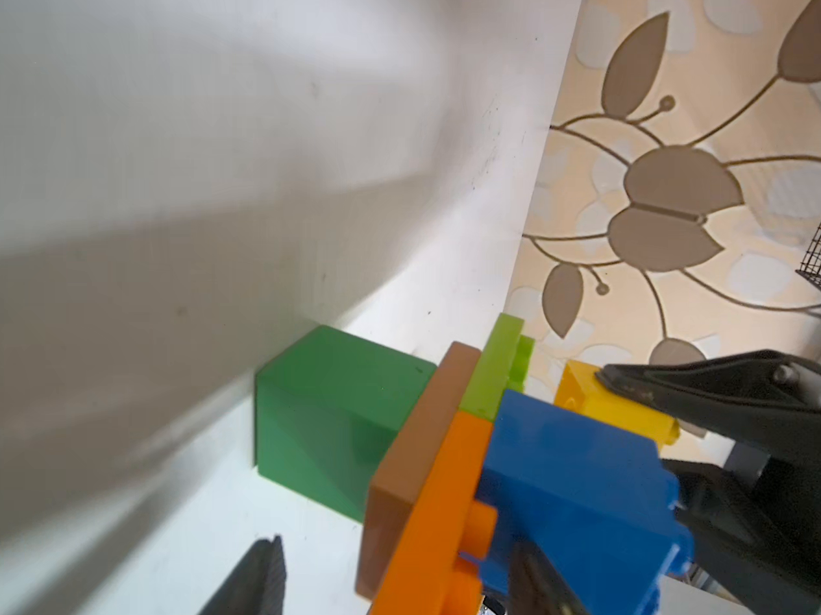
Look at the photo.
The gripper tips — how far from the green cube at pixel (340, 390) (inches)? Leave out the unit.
1.6

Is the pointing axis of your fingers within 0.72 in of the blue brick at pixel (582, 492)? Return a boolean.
False

